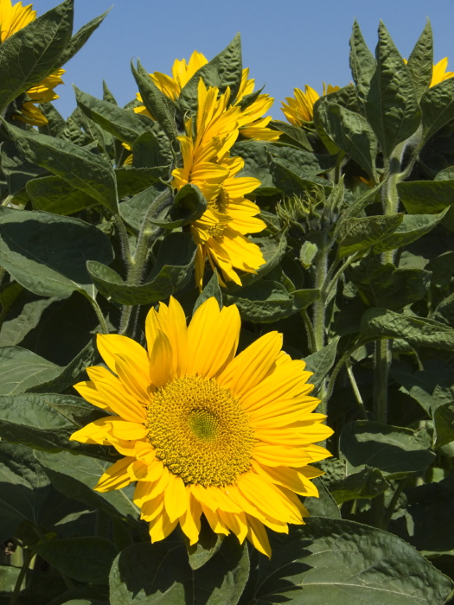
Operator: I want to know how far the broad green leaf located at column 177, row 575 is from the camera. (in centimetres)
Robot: 91.4 centimetres
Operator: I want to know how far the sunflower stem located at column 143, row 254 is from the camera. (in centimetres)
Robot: 103.5 centimetres
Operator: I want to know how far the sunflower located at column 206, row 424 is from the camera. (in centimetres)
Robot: 93.3 centimetres
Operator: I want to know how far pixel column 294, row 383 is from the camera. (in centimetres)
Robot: 94.2 centimetres
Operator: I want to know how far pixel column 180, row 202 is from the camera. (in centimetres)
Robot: 100.6 centimetres
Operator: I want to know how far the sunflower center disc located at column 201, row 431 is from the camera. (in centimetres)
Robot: 92.8 centimetres
